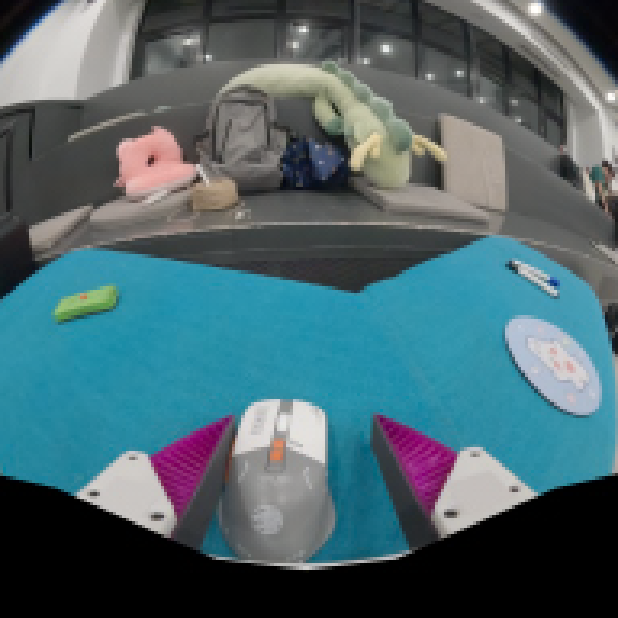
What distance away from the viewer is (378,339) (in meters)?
0.30

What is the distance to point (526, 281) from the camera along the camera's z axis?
1.503 feet

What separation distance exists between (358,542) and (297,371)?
16.0 centimetres

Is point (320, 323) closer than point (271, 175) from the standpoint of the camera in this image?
Yes

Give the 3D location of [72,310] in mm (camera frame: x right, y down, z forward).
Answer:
(-333, 0, 290)

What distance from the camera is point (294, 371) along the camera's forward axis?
0.831ft

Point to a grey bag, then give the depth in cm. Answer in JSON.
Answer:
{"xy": [246, 133], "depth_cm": 85.4}

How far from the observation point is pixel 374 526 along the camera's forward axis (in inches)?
5.34

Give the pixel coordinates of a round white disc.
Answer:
(552,358)

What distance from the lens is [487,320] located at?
0.33 metres

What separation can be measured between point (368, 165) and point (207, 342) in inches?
34.19

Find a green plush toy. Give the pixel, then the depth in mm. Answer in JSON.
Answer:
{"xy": [339, 107], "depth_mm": 890}

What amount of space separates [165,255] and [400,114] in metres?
1.16

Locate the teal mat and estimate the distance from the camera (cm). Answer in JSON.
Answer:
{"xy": [300, 342], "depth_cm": 28.9}

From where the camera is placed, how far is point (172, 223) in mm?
656

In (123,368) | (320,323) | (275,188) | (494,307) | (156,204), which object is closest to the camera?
(123,368)

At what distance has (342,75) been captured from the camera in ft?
2.68

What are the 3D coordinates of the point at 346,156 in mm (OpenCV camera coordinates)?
(158, -649, 1065)

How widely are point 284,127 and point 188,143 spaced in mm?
409

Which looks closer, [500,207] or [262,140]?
[262,140]

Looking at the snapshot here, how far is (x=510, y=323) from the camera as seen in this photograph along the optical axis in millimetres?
323
